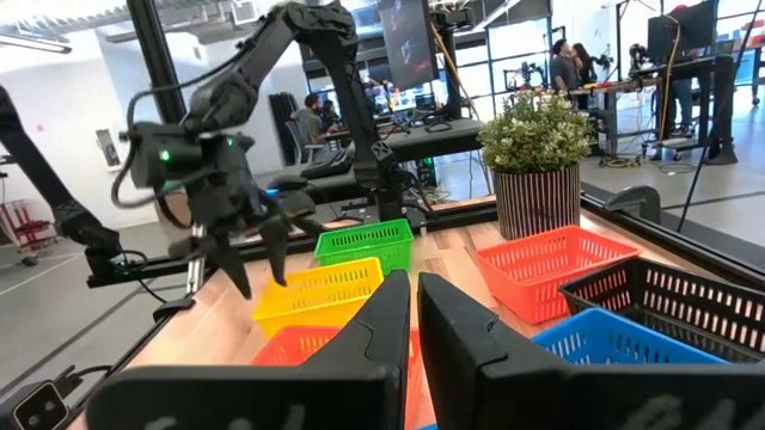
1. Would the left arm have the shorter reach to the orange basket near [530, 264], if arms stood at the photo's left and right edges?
no
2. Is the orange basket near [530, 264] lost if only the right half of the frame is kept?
no
